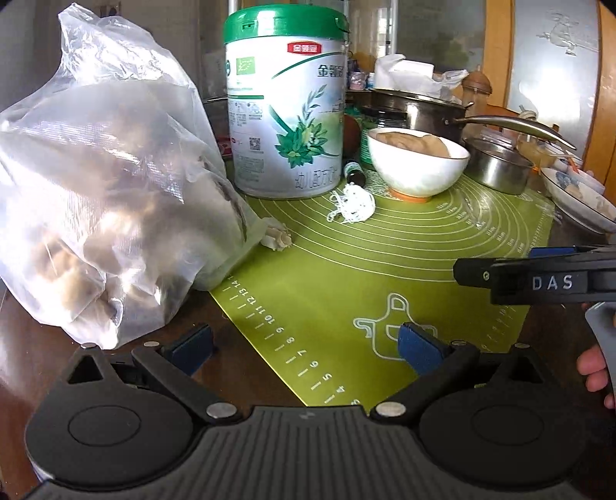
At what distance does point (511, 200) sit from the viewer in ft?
1.08

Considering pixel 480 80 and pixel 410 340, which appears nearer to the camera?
pixel 410 340

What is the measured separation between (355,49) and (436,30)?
1.596 feet

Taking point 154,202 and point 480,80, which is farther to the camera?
point 480,80

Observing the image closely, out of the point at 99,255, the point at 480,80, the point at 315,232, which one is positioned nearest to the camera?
the point at 99,255

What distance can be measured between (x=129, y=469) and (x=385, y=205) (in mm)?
293

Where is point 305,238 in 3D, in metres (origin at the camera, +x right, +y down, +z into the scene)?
(-0.001, -0.017, 0.237)

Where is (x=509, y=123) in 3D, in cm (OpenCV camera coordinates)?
(25.4, -16.9, 26.4)

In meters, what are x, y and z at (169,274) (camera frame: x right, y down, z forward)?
(-0.076, 0.009, 0.146)

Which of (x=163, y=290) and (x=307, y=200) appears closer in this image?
(x=163, y=290)

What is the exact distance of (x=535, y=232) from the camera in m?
0.26

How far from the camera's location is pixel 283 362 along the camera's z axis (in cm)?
14.5

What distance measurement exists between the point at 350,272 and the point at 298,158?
0.13 meters

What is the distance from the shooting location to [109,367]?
7.0 centimetres

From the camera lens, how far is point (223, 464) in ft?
0.14

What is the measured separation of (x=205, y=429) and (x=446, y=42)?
67.22 inches

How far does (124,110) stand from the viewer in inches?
4.51

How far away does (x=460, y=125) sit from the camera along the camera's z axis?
35.1 cm

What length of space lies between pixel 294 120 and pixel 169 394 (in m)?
0.24

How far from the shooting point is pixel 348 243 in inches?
9.12

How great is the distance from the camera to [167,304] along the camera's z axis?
15.0 centimetres

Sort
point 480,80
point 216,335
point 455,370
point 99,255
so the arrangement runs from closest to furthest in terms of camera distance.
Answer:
point 455,370
point 99,255
point 216,335
point 480,80

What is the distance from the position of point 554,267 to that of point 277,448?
5.99 inches
